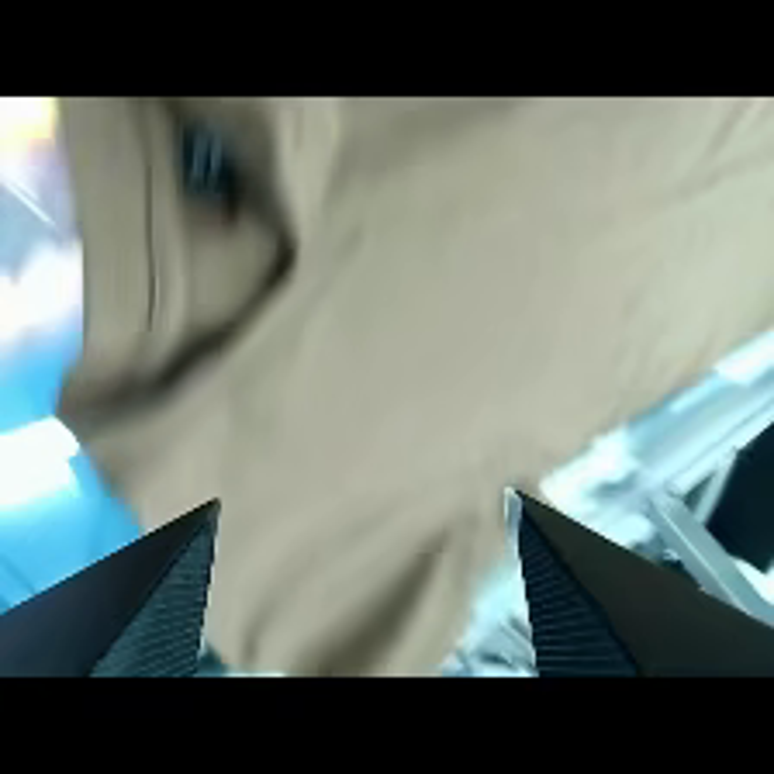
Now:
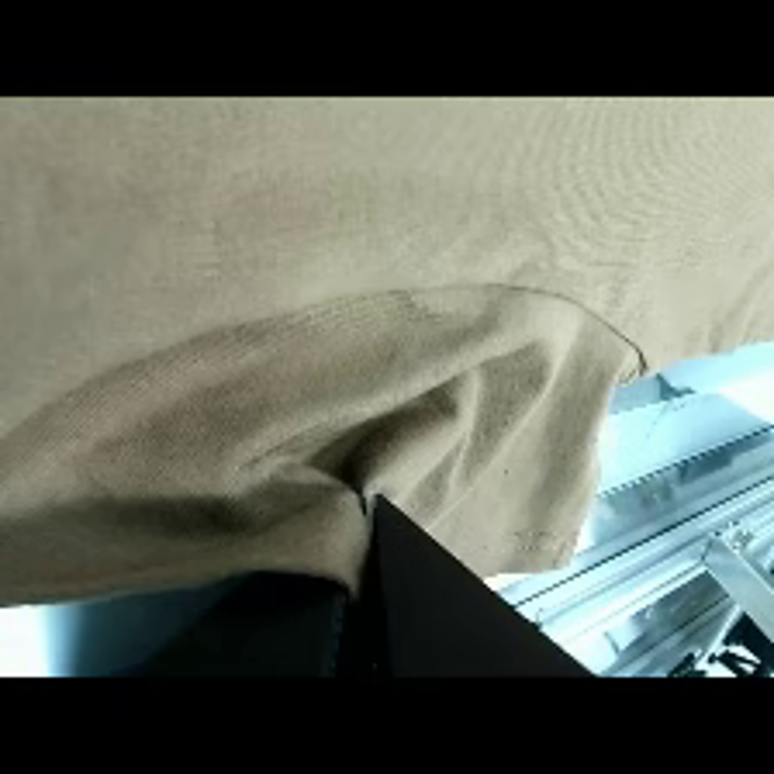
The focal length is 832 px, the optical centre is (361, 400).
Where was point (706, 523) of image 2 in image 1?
[650, 495]
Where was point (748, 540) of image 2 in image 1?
[680, 501]
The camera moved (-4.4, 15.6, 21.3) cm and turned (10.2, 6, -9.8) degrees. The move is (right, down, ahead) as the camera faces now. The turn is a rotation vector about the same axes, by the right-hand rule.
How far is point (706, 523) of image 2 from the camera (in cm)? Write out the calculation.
In image 1: (650, 495)
Lens distortion: small
Corrected for the turn = (650, 495) rotated by (-10.2, -6, 9.8) degrees = (532, 686)
Shift in x = 532 - 706 = -174 px
Pixels from centre = 532 - 361 = 171 px
Depth = (focal length × move right - pixels from centre × move ahead) / shift = (832 × (-4.4) - 171 × 21.3) / (-174) = (-3660.8 - 3642.3) / (-174) = -7303.1 / (-174) = 42.0 cm
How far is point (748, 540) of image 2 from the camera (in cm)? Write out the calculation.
In image 1: (680, 501)
Lens distortion: small
Corrected for the turn = (680, 501) rotated by (-10.2, -6, 9.8) degrees = (561, 697)
Shift in x = 561 - 748 = -187 px
Pixels from centre = 561 - 361 = 200 px
Depth = (focal length × move right - pixels from centre × move ahead) / shift = (832 × (-4.4) - 200 × 21.3) / (-187) = (-3660.8 - 4260) / (-187) = -7920.8 / (-187) = 42.4 cm
